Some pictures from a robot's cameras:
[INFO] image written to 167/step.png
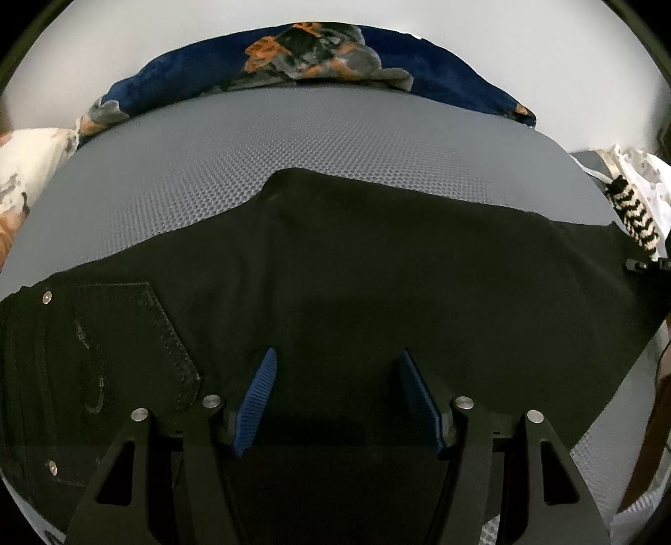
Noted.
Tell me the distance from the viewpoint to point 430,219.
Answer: 171mm
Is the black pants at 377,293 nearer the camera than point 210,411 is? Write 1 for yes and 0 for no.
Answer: 0
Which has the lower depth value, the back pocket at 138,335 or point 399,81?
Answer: the back pocket at 138,335
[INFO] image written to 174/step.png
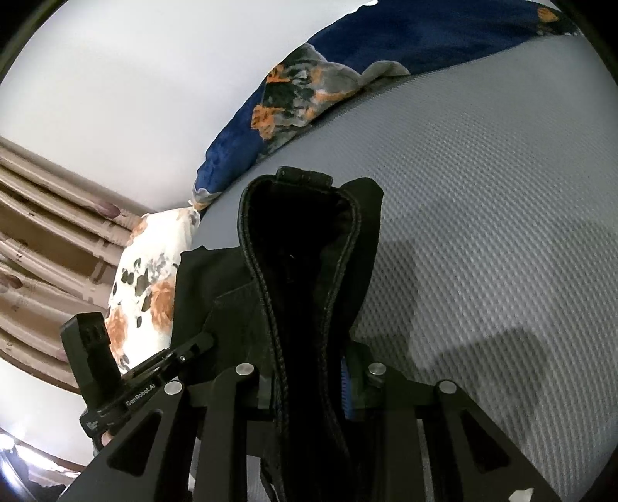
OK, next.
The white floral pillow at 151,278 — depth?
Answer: 632mm
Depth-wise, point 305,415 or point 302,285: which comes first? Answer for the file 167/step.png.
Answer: point 305,415
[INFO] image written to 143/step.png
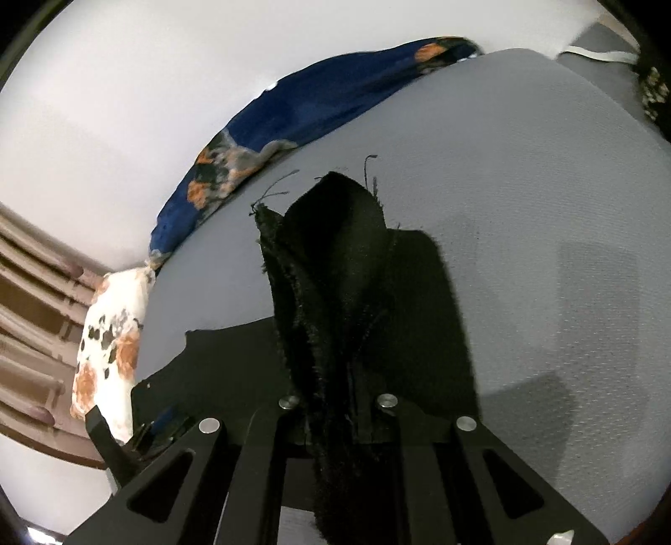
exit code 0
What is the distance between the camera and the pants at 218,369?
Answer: 297mm
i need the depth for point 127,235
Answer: 716mm
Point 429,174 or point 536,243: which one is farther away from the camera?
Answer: point 429,174
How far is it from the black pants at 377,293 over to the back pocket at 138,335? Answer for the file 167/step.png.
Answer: 135mm
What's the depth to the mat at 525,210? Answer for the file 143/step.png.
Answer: 158mm
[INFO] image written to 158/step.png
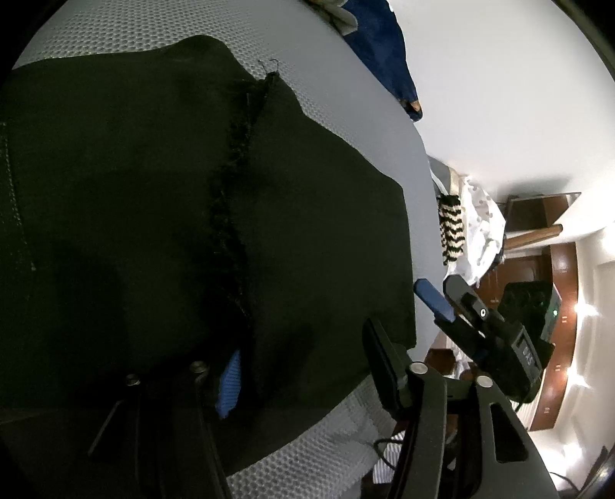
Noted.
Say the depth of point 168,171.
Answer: 84mm
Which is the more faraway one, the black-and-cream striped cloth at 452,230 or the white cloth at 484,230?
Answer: the white cloth
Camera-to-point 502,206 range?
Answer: 1154mm
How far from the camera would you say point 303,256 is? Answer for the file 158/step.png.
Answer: 140mm
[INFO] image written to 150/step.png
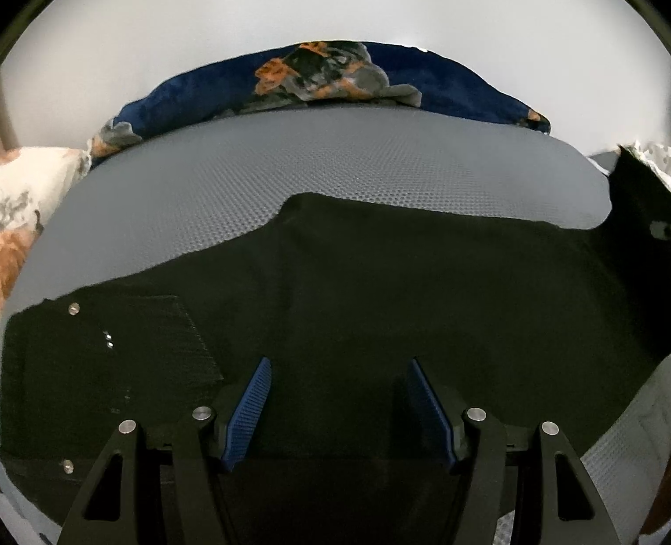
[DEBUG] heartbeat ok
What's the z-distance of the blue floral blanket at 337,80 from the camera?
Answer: 370mm
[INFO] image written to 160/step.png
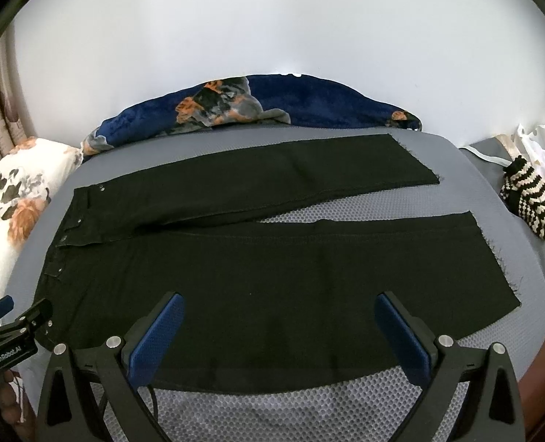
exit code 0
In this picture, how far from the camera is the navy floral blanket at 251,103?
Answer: 473mm
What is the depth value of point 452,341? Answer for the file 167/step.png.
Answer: 125mm
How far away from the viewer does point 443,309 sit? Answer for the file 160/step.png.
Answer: 190mm
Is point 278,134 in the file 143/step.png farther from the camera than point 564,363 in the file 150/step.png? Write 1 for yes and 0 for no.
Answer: 1
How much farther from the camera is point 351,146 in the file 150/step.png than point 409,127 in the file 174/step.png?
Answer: 82mm
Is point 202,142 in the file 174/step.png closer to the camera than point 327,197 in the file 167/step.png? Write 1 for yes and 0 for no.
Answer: 0
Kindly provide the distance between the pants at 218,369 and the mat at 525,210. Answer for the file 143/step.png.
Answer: 369mm
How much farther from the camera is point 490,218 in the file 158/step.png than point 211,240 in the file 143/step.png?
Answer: 521mm
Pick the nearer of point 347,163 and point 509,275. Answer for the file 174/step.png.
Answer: point 509,275
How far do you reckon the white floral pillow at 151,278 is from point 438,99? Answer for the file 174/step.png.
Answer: 812mm
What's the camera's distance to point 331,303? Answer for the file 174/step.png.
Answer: 89mm
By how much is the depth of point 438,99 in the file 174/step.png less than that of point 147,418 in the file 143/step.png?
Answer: 141mm
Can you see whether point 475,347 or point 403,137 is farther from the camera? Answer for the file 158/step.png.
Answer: point 403,137
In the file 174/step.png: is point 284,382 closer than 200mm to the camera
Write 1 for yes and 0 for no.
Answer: 1
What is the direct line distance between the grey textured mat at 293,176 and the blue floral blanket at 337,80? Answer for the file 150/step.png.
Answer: 258mm
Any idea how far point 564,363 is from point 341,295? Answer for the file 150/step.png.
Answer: 157mm
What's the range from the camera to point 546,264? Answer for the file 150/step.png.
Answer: 177mm
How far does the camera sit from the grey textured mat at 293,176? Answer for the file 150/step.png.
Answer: 256mm
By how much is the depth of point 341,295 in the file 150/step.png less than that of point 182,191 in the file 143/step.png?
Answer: 343mm
